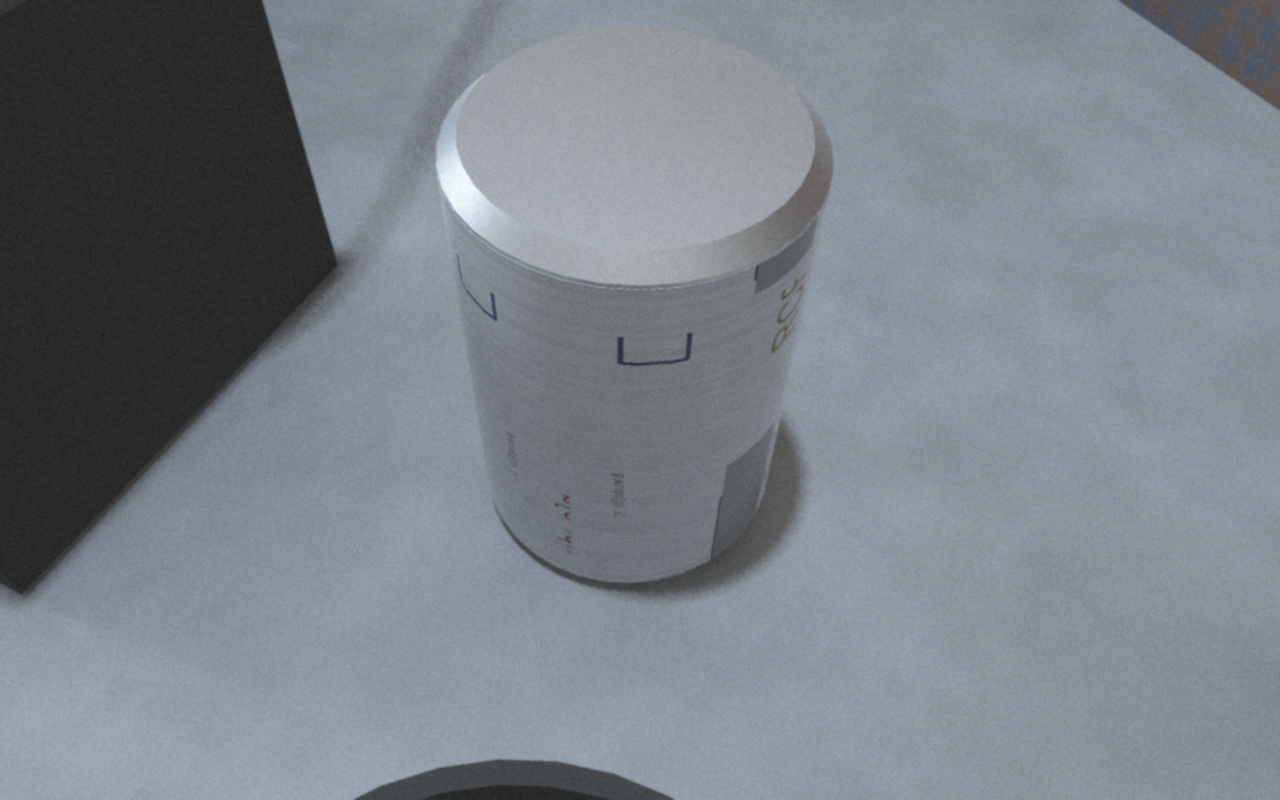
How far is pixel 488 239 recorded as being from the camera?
17.4 centimetres

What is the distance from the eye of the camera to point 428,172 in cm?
34.8

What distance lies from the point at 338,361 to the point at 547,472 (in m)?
0.10

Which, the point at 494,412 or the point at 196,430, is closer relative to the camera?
the point at 494,412

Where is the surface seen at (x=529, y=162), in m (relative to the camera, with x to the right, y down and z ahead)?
(-0.020, -0.042, 0.181)

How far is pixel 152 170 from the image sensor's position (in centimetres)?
23.5

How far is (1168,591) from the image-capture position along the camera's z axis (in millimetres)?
255

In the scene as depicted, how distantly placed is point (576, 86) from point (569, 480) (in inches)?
3.16

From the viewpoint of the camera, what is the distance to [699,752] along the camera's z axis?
227 millimetres

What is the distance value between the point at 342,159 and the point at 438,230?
0.167 feet

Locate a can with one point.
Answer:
(631, 288)

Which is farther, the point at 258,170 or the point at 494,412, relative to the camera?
the point at 258,170

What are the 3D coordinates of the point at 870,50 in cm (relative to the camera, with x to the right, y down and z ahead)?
(9.0, -13.7, 40.0)

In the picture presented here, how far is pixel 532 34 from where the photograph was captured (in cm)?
40.1

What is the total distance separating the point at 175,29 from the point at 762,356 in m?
0.15

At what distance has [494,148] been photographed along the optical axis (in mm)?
183

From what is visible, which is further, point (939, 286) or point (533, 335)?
point (939, 286)

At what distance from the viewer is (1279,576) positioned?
258 mm
